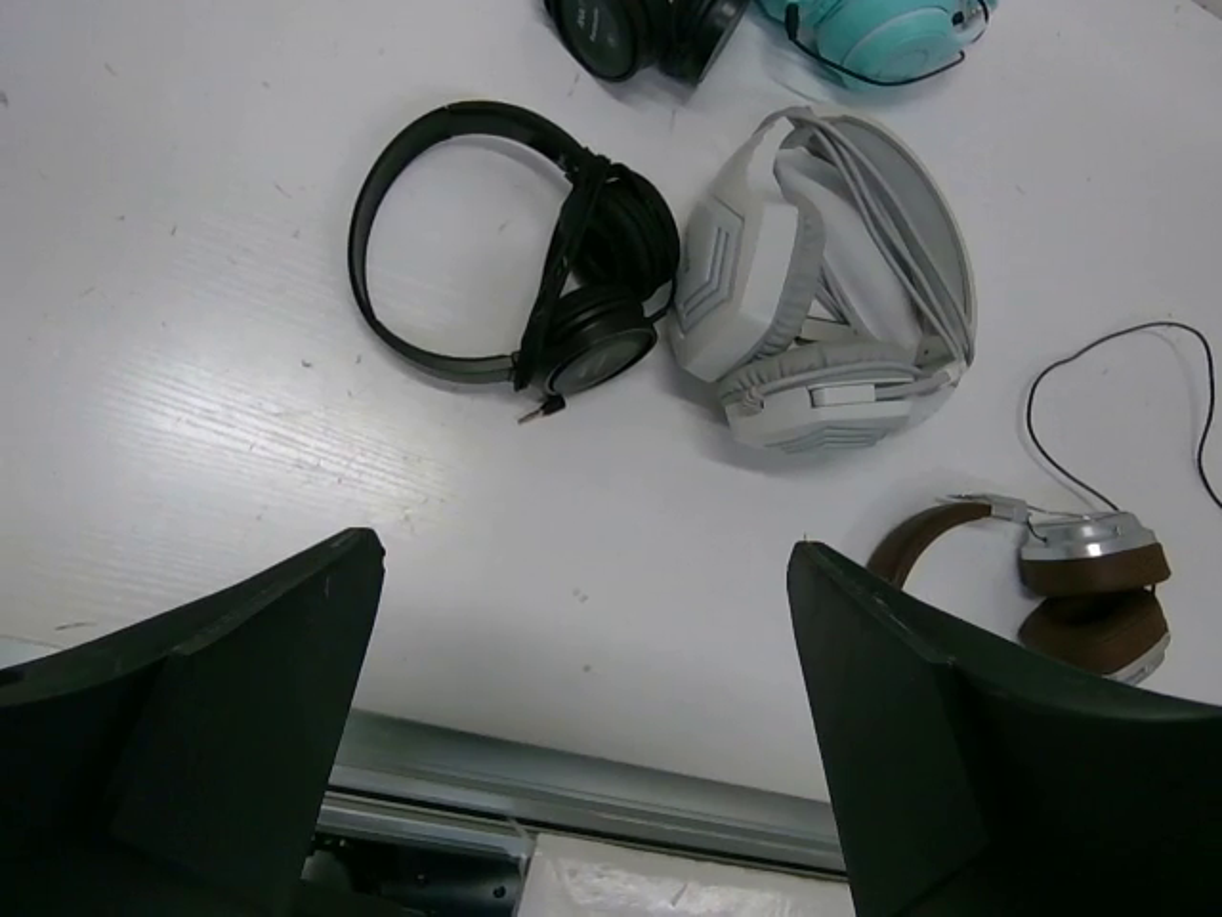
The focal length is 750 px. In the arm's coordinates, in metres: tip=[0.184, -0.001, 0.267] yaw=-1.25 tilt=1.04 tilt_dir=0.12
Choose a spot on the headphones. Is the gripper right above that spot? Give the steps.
Headphones: pixel (617, 234)
Spot straight below the gripper: (440, 551)
Offset right in the image ~ 0.076 m
Offset up in the image ~ 0.160 m
Image right, in the arm's axes = (cos(yaw), sin(yaw)) = (cos(-1.25), sin(-1.25)) = (0.315, -0.949)
Image up, in the arm's axes = (-sin(yaw), cos(yaw)) = (0.949, 0.315)
Move = offset right * image right + offset up * image up = 0.076 * (0.315, -0.949) + 0.160 * (0.949, 0.315) = (0.176, -0.022) m
New position = tip + move = (0.184, -0.001) + (0.176, -0.022) = (0.360, -0.023) m
Distance to move = sqrt(0.176**2 + (-0.022)**2) = 0.177 m
Lined up (within 0.02 m)? 0.177 >= 0.02, so no
